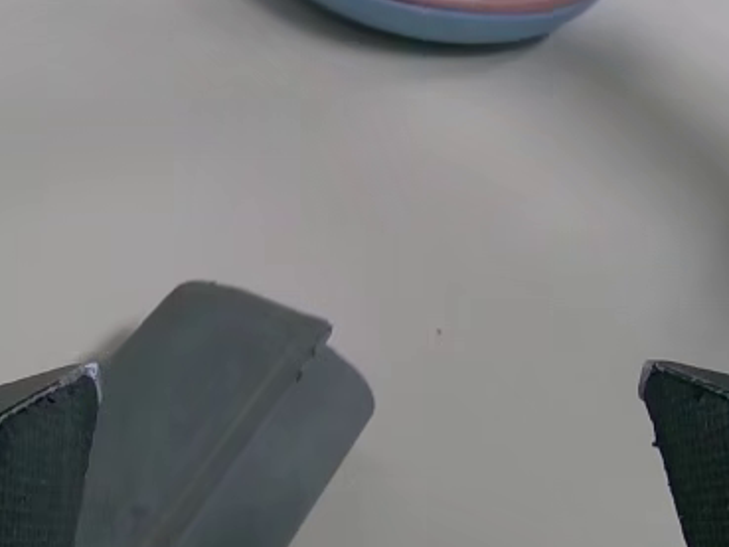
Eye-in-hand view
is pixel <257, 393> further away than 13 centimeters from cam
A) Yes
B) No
A)
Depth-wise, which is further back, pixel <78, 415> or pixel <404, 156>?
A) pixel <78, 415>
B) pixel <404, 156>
B)
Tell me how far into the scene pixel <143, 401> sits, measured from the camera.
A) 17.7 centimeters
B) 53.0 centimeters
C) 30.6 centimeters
A)
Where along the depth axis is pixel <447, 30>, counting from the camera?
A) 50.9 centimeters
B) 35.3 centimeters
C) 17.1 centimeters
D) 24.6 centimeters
B)
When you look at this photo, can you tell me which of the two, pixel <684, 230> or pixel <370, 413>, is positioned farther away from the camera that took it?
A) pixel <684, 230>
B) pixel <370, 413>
A)
